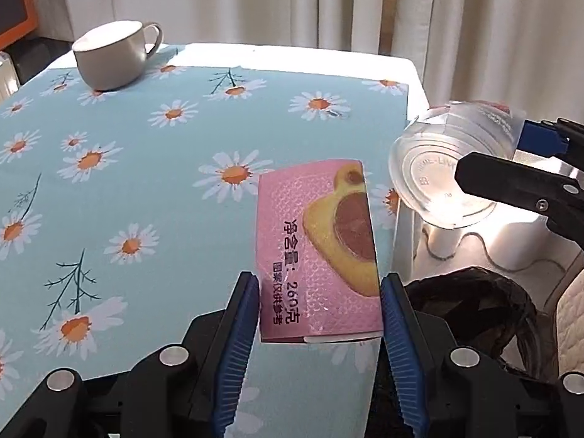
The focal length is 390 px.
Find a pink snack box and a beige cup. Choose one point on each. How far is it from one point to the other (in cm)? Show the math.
Pink snack box: pixel (316, 264), depth ≈ 12.3 cm
Beige cup: pixel (110, 54), depth ≈ 41.0 cm
Offset in the image plane ≈ 31.6 cm
Depth offset = 41.0 - 12.3 = 28.7 cm
Straight-line distance = √(offset in the image plane² + depth offset²) = √(31.6² + 28.7²) = 42.7 cm
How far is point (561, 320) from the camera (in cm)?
76.2
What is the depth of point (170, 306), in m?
0.22
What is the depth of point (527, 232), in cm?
102.5
